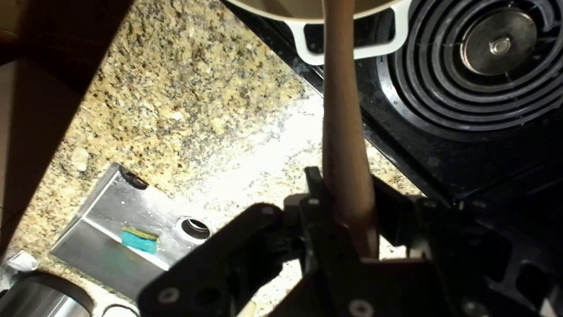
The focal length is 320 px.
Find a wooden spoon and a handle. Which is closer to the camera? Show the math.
Wooden spoon: at (346, 174), depth ≈ 14.2 cm
Handle: at (376, 49), depth ≈ 23.2 cm
Comparison: 14.2 < 23.2
Answer: wooden spoon
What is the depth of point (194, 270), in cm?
9.0
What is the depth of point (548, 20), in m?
0.29
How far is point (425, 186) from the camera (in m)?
0.42
